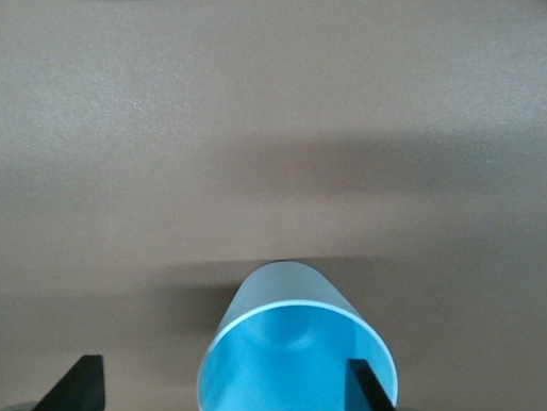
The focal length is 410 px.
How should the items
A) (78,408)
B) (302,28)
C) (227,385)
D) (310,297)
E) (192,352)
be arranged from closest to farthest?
(78,408) → (310,297) → (227,385) → (302,28) → (192,352)

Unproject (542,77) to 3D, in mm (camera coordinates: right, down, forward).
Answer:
(137, -65, 220)

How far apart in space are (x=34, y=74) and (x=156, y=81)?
0.210ft

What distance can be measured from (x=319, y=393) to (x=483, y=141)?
15.6 centimetres

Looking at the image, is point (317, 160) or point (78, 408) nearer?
point (78, 408)

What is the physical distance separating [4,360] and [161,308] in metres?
0.10

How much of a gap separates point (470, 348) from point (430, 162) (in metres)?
0.11

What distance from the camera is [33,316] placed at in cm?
23.2

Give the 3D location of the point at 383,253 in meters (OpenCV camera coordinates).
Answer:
(0.061, 0.027, 0.233)

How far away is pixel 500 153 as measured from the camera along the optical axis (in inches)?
8.88

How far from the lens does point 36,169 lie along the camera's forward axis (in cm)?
21.8

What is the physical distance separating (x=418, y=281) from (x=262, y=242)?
92mm

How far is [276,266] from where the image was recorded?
221 mm

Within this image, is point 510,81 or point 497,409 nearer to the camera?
point 510,81

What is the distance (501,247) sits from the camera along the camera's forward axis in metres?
0.23

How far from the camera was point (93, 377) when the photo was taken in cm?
13.5

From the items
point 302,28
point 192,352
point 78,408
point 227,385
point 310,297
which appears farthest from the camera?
point 192,352

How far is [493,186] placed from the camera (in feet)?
0.75

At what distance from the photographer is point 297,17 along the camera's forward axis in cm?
21.0

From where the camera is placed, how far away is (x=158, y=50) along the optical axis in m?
0.21

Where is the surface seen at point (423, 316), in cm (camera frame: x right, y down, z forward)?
(8.6, 6.5, 24.0)

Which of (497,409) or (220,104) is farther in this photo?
(497,409)

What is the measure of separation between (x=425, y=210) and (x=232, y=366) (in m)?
0.13
